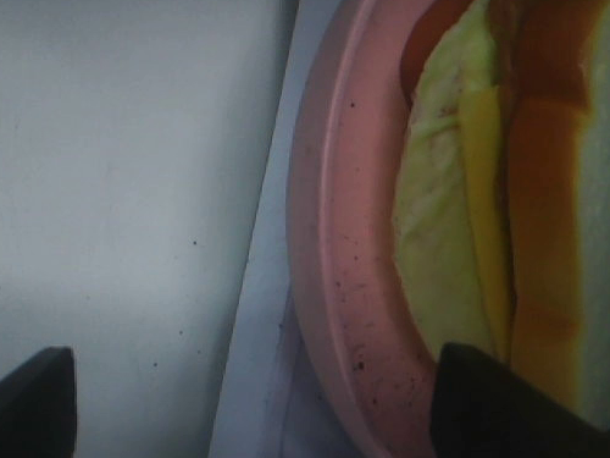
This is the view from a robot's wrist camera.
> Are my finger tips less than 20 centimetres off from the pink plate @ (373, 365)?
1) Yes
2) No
1
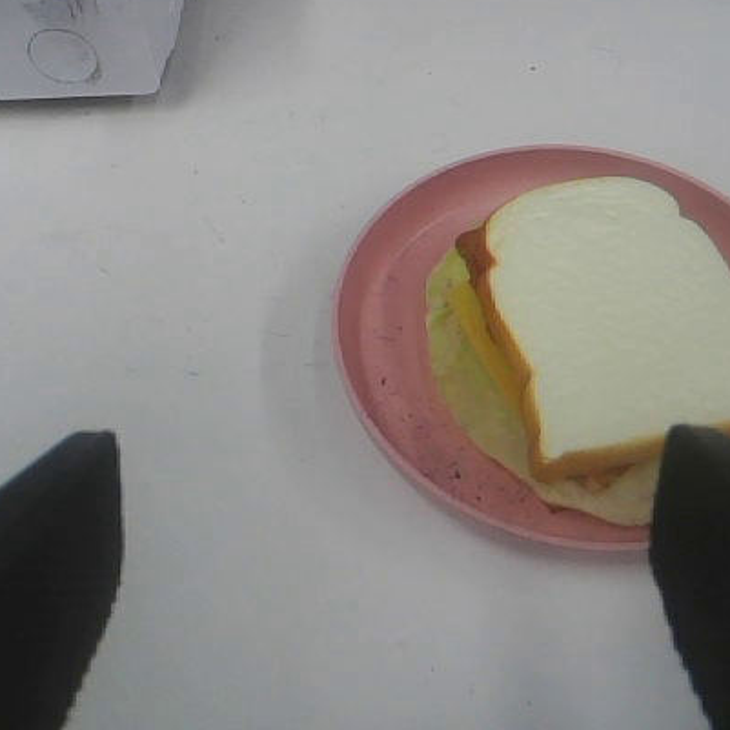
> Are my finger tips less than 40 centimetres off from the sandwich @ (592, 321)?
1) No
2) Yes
2
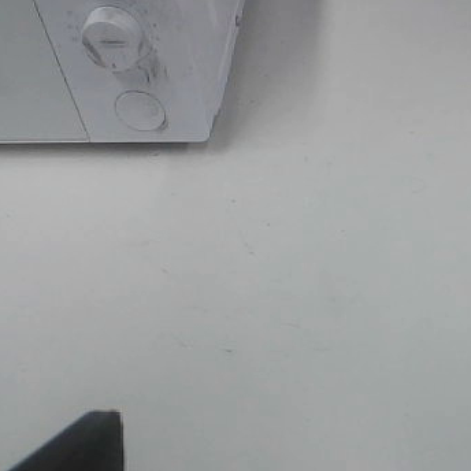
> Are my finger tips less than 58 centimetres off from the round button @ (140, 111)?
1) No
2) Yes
2
